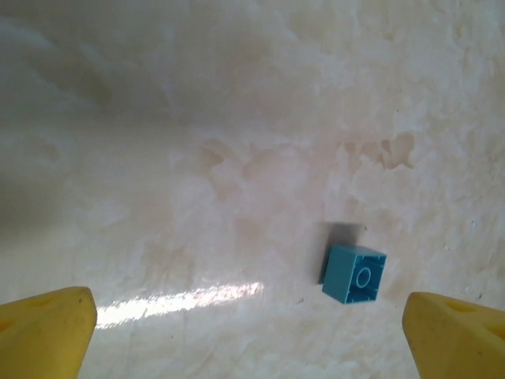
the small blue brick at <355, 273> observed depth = 19.0cm.
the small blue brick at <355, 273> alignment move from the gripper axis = Right by 6.5cm and down by 5.6cm.
